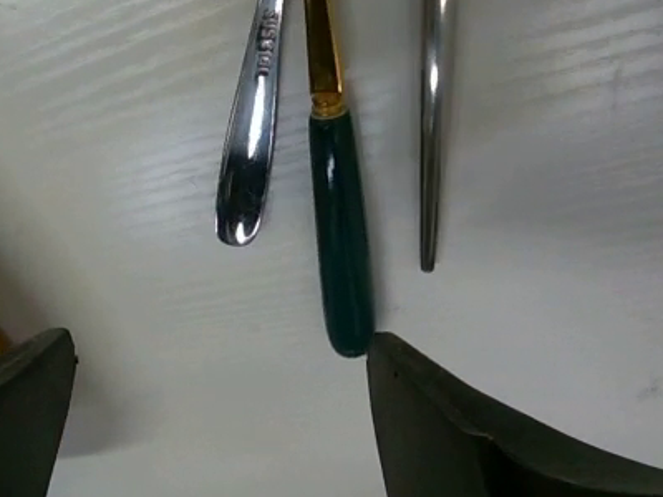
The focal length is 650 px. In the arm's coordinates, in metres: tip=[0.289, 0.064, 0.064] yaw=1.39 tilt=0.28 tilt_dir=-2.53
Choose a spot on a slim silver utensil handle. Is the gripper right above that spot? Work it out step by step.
Slim silver utensil handle: at (252, 120)
Where the gripper would land: (259, 224)
Error right in the picture: about -0.002 m
Error up in the picture: about 0.032 m
Picture right, in the arm's axes = (cos(yaw), sin(yaw)) = (cos(1.39), sin(1.39)) = (0.180, 0.984)
Picture up, in the arm's axes = (-sin(yaw), cos(yaw)) = (-0.984, 0.180)
Move = error right * picture right + error up * picture up = -0.002 * (0.180, 0.984) + 0.032 * (-0.984, 0.180) = (-0.032, 0.004) m
Goal = tip + move = (0.289, 0.064) + (-0.032, 0.004) = (0.257, 0.068) m
Length of the move = sqrt((-0.032)^2 + 0.004^2) = 0.032 m
Lined up (within 0.02 m)? 0.032 >= 0.02, so no
